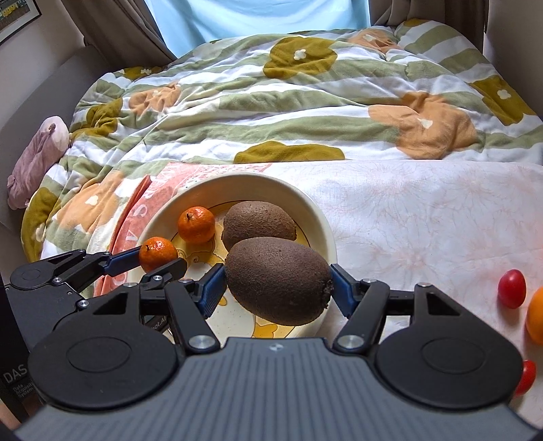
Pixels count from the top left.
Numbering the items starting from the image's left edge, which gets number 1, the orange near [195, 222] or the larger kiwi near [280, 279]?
The orange

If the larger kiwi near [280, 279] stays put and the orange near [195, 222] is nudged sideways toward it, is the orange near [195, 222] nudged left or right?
Right

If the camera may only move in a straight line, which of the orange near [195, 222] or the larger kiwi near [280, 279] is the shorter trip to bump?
The larger kiwi

